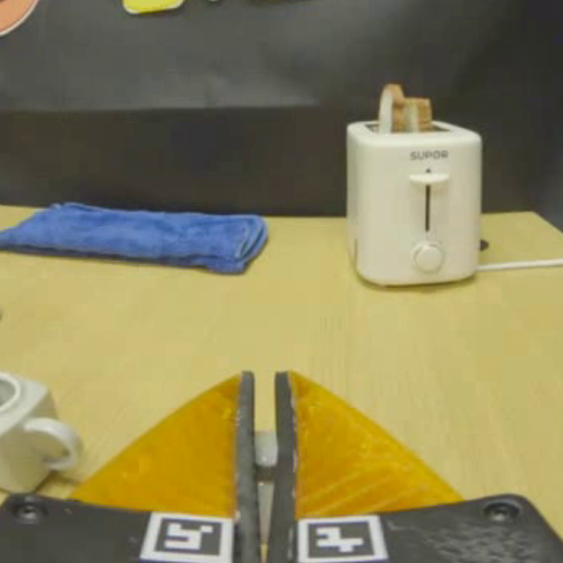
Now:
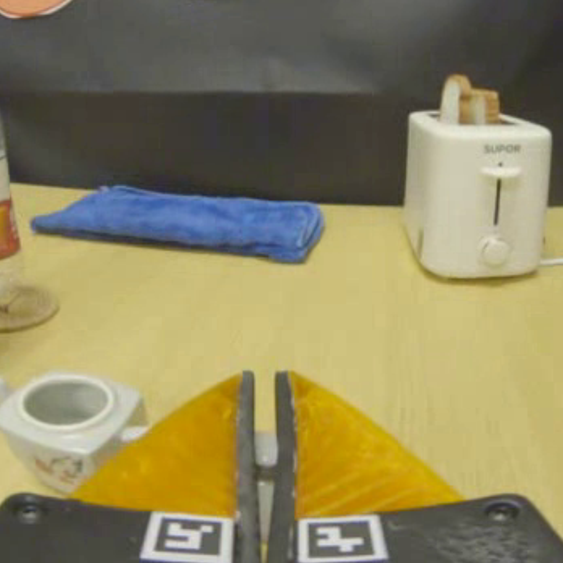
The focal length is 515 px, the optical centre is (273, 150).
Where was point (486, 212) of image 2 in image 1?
[416, 219]
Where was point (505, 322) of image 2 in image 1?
[439, 327]
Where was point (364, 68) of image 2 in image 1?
[303, 80]
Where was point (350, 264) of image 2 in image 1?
[289, 274]
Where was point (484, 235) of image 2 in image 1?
[416, 241]
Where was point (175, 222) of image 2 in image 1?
[119, 236]
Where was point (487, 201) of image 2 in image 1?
[417, 207]
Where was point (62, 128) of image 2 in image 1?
[15, 148]
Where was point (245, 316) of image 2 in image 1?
[182, 326]
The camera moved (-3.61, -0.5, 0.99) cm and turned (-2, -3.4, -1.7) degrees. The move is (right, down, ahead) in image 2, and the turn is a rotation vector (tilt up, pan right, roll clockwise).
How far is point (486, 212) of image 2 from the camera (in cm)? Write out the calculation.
In image 1: (416, 219)
Lens distortion: too large to triangulate
Estimated depth: about 43.1 cm
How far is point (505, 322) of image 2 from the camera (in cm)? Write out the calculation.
In image 1: (439, 327)
Lens distortion: too large to triangulate
Estimated depth: about 35.9 cm
